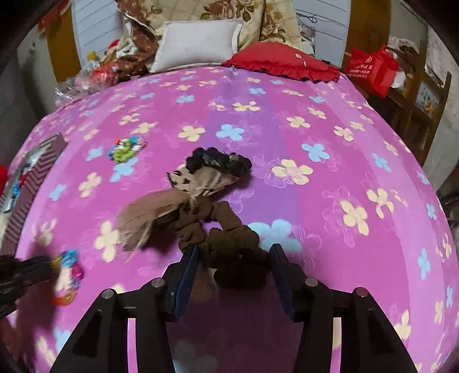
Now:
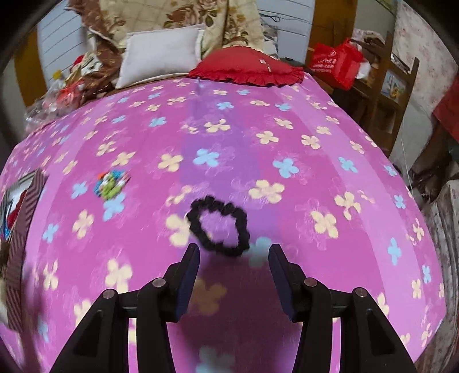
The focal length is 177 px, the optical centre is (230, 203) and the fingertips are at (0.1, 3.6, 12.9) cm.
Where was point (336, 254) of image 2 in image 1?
[364, 254]
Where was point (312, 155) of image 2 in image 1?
[344, 146]
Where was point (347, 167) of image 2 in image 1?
[380, 165]
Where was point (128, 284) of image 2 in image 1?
[116, 249]
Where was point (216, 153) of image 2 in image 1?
[241, 129]
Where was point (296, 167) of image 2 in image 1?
[327, 154]
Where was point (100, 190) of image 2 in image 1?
[114, 153]
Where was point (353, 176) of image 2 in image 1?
[386, 174]
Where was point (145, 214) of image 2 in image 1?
[152, 179]
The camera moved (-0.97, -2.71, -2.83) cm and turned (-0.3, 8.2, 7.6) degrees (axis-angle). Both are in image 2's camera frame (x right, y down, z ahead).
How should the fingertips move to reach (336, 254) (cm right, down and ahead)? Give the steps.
In image 1: (364, 254)
Lens distortion: too large to triangulate
Depth ≈ 16.9 cm
Right of the camera ≈ 12.0 cm
Down from the camera ≈ 5.8 cm
Offset = (right, down, depth) - fingertips = (12.0, 5.8, 16.9) - (0.1, 3.6, 12.9) = (11.9, 2.2, 4.0) cm
Between the fingers? no
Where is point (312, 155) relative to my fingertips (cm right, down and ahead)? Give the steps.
In image 1: (344, 146)
Lens distortion: too large to triangulate
Depth ≈ 26.1 cm
Right of the camera ≈ 13.4 cm
Down from the camera ≈ -7.9 cm
Offset = (right, down, depth) - fingertips = (13.4, -7.9, 26.1) - (0.1, 3.6, 12.9) = (13.3, -11.5, 13.2) cm
Between the fingers? no
